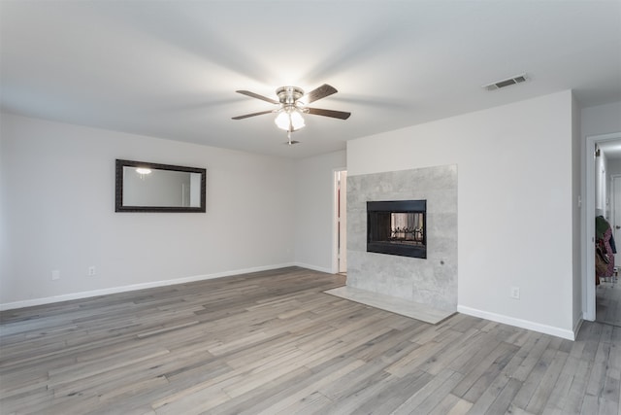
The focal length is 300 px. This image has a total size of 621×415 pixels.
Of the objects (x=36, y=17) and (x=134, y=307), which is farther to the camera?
(x=134, y=307)

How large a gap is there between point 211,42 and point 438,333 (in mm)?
3316

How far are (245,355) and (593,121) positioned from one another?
4.49 m

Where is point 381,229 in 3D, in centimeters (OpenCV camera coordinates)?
(112, 35, 468)

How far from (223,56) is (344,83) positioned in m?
1.09

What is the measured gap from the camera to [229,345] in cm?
280

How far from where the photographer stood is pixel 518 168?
3.24m

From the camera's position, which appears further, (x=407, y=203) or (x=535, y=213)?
(x=407, y=203)

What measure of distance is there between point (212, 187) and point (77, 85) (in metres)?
2.90

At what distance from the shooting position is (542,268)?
3078 millimetres

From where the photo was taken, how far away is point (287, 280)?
539 centimetres

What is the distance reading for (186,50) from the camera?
221cm

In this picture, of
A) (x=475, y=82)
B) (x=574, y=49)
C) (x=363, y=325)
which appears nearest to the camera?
(x=574, y=49)

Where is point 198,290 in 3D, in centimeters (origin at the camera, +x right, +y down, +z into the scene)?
(-178, 131, 473)

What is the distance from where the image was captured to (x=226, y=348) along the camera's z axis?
2.74 meters

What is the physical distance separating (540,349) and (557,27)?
2624mm

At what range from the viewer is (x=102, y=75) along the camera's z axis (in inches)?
103

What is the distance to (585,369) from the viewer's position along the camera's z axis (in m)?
2.36

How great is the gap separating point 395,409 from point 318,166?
4.98m

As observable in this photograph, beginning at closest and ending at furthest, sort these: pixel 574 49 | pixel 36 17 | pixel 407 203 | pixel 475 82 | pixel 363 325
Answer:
pixel 36 17
pixel 574 49
pixel 475 82
pixel 363 325
pixel 407 203

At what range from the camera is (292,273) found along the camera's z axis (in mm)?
5984

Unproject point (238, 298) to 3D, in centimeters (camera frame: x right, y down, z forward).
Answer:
(-104, 131, 426)

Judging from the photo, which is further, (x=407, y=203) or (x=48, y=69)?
(x=407, y=203)
